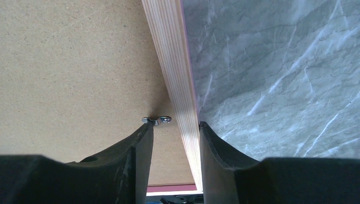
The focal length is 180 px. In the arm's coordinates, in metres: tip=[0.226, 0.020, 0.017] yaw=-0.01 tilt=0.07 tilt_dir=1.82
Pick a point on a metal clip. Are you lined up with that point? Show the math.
Metal clip: pixel (157, 120)
Going straight down, the gripper lands at: (176, 121)
Offset right in the image ≈ -0.016 m
Offset up in the image ≈ 0.001 m
Image right, in the arm's axes = (cos(yaw), sin(yaw)) = (cos(-0.01), sin(-0.01)) = (1.000, -0.010)
Image up, in the arm's axes = (-sin(yaw), cos(yaw)) = (0.010, 1.000)
Move = offset right × image right + offset up × image up = -0.016 × (1.000, -0.010) + 0.001 × (0.010, 1.000) = (-0.016, 0.001) m
New position = tip + move = (0.226, 0.020) + (-0.016, 0.001) = (0.210, 0.021) m
Distance to move = √((-0.016)² + 0.001²) = 0.016 m
Lined up (within 0.02 m)? 0.016 < 0.02, so yes
